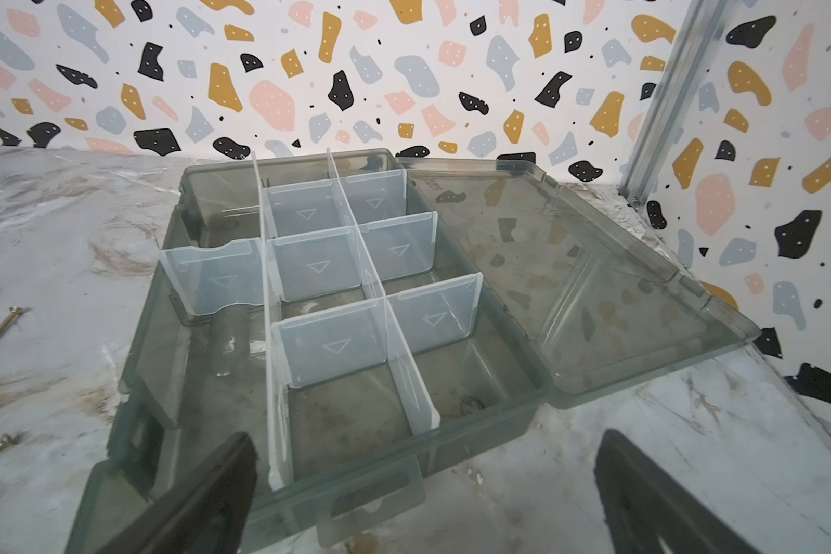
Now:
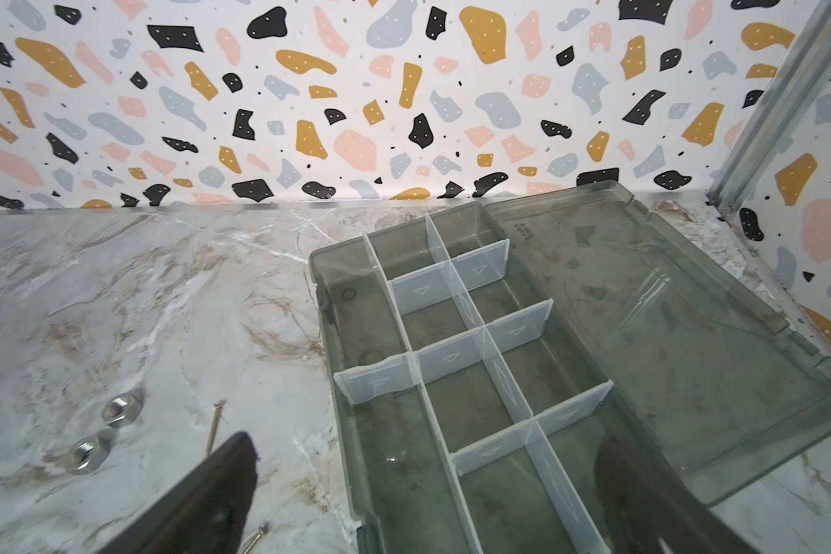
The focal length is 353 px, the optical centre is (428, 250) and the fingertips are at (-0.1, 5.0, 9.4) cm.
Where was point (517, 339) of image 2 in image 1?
[400, 262]
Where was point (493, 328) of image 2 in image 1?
[367, 231]
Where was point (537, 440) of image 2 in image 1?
[389, 331]
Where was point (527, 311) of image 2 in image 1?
[407, 219]
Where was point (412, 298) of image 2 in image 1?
[293, 221]
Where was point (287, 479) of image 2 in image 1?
[75, 387]
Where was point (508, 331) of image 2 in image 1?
[388, 246]
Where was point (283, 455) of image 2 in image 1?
[80, 363]
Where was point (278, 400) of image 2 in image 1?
[101, 311]
